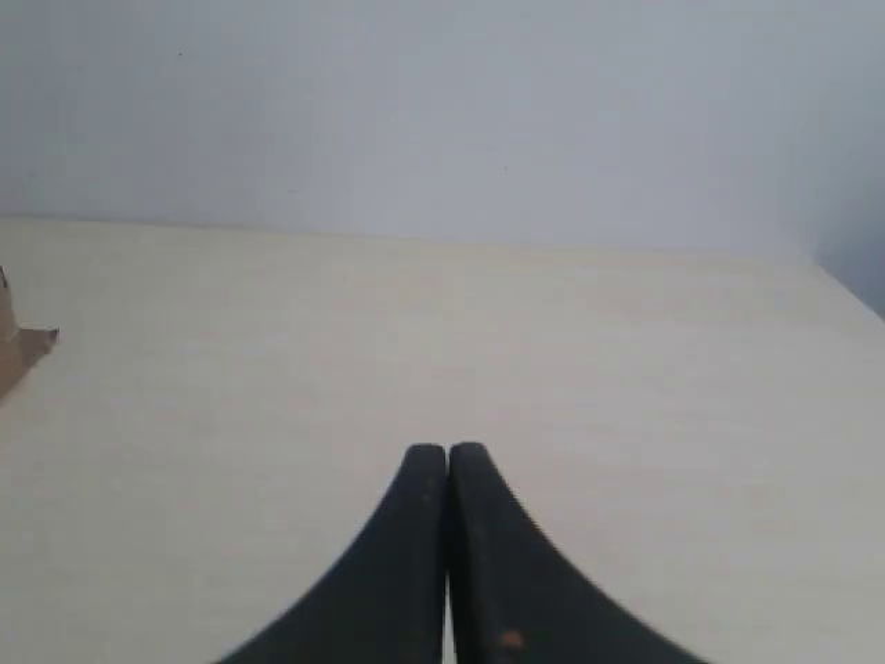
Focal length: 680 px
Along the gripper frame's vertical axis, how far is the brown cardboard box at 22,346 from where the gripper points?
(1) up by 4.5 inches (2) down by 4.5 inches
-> (2) down by 4.5 inches
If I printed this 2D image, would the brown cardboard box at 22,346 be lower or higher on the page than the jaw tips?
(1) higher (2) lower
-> (1) higher
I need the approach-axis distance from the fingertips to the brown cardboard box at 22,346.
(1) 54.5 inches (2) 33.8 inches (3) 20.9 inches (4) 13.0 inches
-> (4) 13.0 inches
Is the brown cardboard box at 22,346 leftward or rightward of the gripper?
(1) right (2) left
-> (2) left
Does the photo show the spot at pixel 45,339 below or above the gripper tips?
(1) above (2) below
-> (1) above
